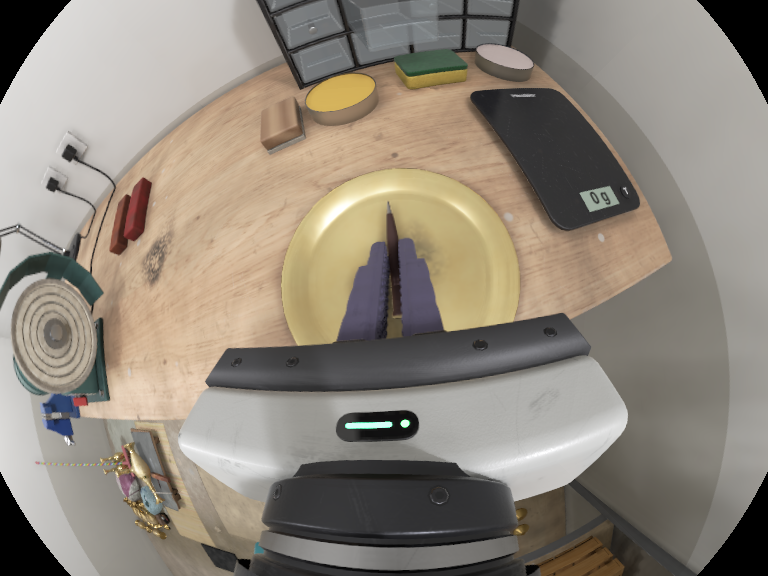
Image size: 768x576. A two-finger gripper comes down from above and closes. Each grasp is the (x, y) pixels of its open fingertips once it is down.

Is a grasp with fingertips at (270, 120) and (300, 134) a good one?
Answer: No

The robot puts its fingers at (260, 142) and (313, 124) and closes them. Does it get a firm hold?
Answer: Yes

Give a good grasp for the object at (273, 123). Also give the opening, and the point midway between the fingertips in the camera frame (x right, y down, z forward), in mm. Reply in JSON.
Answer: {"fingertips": [[258, 140], [314, 121]], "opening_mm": 86, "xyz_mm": [-136, -216, 289]}

